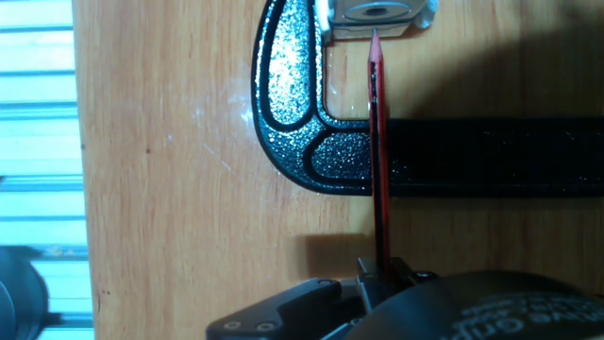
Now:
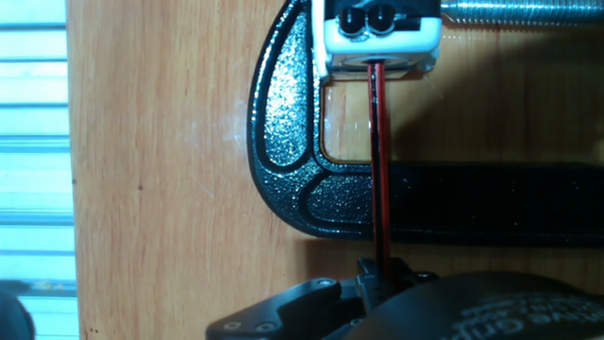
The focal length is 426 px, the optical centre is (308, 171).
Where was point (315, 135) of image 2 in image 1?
[318, 92]
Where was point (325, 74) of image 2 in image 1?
[327, 28]
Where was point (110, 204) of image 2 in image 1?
[119, 168]
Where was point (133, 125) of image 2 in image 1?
[139, 89]
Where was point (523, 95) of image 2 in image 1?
[519, 51]
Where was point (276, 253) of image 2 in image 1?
[281, 212]
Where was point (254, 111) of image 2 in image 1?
[258, 71]
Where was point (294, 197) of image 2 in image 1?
[299, 155]
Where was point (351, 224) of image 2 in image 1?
[355, 180]
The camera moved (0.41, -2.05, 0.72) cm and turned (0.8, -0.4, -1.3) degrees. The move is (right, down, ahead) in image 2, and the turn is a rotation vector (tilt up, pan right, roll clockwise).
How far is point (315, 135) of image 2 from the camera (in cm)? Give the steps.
Match in image 1: (318, 92)
Lens distortion: small
Corrected for the turn = (318, 92) rotated by (-0.8, 0.4, 1.3) degrees = (323, 98)
Disparity in y = 98 − 135 = -37 px
Pixels from centre = 98 − 171 = -73 px
Depth = (focal length × move down − pixels from centre × move ahead) / disparity = (426 × (-2.05) − (-73) × 0.72) / (-37) = (-873.3 − (-52.56)) / (-37) = -820.74 / (-37) = 22.2 cm
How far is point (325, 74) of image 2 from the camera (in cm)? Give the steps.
Match in image 1: (327, 28)
Lens distortion: small
Corrected for the turn = (327, 28) rotated by (-0.8, 0.4, 1.3) degrees = (333, 35)
Disparity in y = 35 − 74 = -39 px
Pixels from centre = 35 − 171 = -136 px
Depth = (focal length × move down − pixels from centre × move ahead) / disparity = (426 × (-2.05) − (-136) × 0.72) / (-39) = (-873.3 − (-97.92)) / (-39) = -775.38 / (-39) = 19.9 cm
